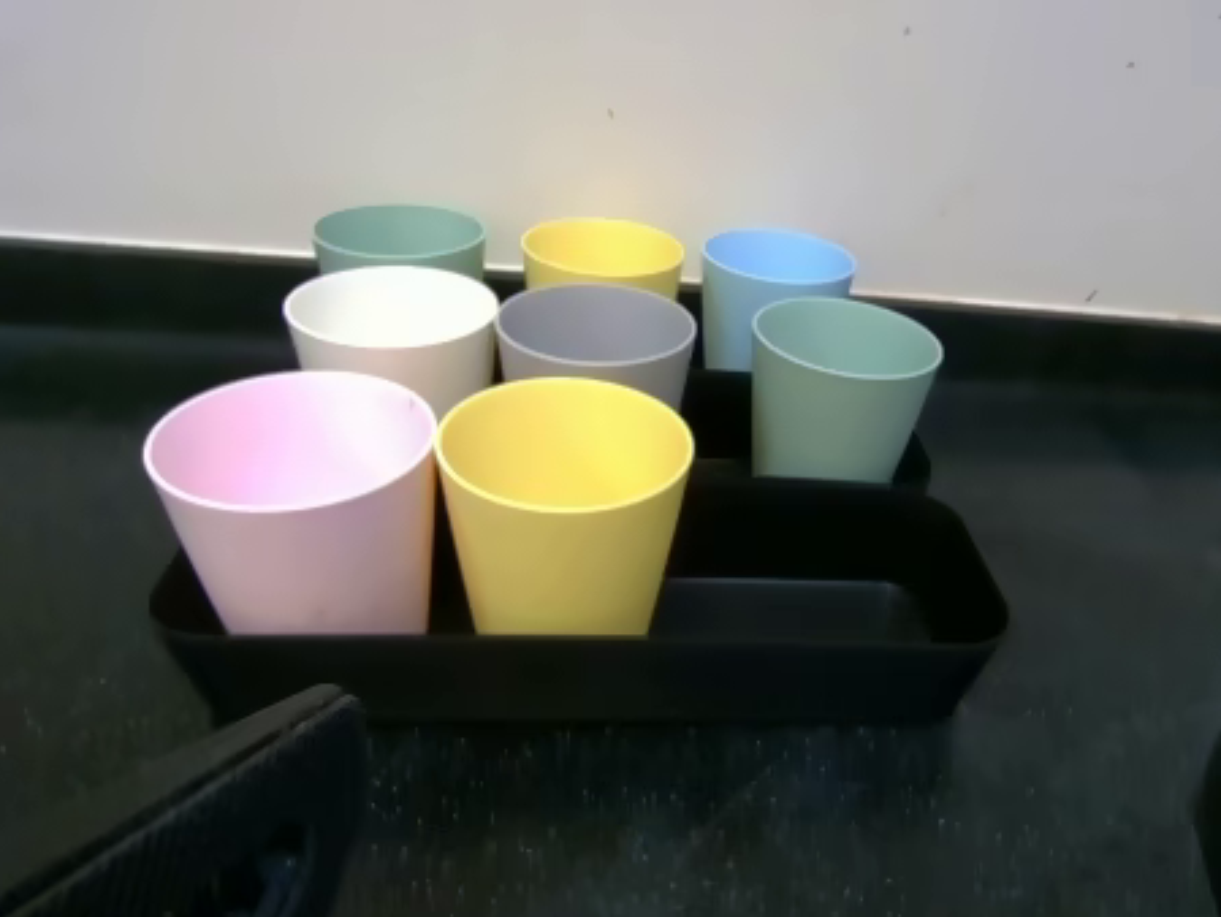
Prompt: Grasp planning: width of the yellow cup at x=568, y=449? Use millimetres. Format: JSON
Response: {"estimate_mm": 62}

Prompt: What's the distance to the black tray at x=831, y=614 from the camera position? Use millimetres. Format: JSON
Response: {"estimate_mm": 333}

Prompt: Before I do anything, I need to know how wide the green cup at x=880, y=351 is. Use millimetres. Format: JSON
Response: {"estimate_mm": 65}

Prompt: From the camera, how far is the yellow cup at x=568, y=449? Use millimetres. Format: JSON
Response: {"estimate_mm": 290}

